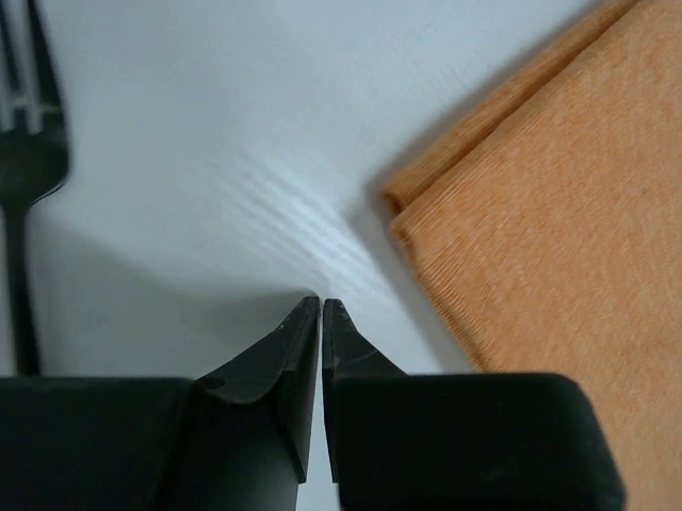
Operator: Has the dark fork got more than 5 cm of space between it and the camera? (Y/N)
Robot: Y
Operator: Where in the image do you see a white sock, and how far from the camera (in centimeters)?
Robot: I don't see the white sock anywhere in the frame.
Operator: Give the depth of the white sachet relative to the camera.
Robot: No white sachet in view, so I can't say.
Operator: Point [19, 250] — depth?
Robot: 10.7 cm
